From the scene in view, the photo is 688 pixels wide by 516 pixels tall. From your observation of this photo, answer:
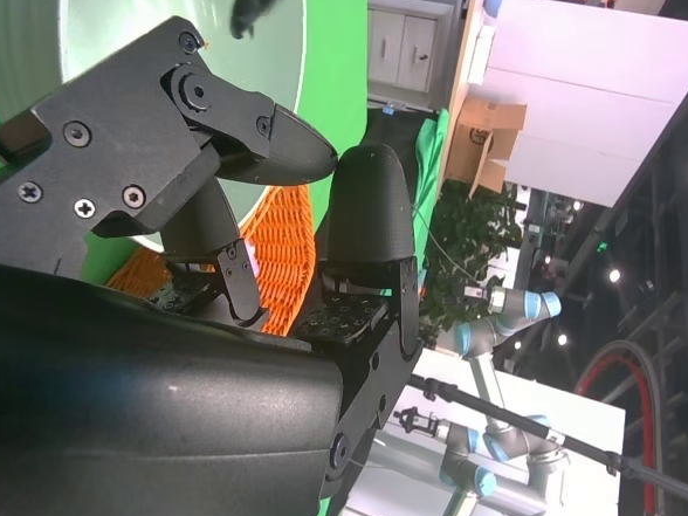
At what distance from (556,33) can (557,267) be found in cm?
329.7

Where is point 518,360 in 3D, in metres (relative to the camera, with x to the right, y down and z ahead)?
(1.904, 1.122, 4.914)

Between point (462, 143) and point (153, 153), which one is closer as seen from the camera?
point (153, 153)

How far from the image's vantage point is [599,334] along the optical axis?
15.233 feet

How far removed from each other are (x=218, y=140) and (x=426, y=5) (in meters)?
2.189

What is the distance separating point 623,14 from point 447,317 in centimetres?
277.7

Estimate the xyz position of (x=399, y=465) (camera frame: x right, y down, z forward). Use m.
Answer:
(0.192, 0.716, 1.562)

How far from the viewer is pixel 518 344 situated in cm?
490.7

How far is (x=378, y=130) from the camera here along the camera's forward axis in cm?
125.2

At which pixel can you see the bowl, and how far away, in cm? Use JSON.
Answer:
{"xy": [111, 14], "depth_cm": 26.3}

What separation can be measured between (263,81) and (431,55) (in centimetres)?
202.2

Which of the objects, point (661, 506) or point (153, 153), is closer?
point (153, 153)

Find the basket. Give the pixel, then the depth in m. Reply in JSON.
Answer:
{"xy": [283, 254], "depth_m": 0.490}

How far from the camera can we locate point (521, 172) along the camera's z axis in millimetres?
2686

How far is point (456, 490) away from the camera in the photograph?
1.317 metres

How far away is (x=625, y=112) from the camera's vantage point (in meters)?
2.268

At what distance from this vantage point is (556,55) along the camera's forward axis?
2.174 m

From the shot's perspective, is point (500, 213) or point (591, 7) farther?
point (500, 213)

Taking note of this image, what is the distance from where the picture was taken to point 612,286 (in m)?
4.688
